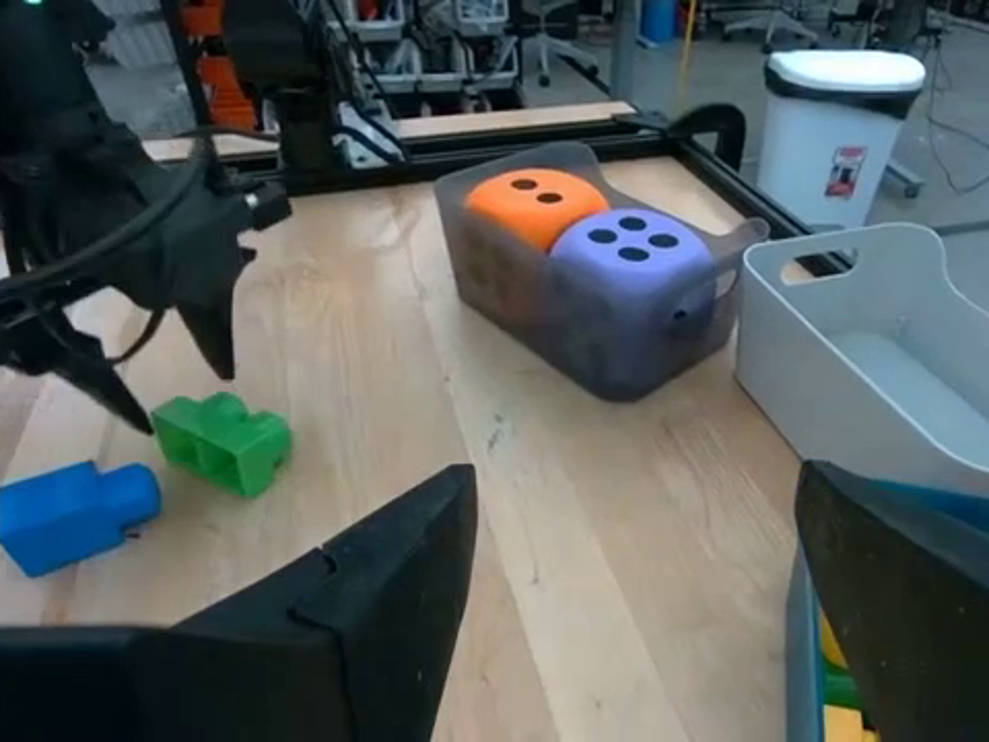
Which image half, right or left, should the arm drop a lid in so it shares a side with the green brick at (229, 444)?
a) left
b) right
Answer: a) left
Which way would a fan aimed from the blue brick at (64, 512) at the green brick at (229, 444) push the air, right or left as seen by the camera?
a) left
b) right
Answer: b) right
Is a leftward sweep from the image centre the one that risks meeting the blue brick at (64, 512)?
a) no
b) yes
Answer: b) yes
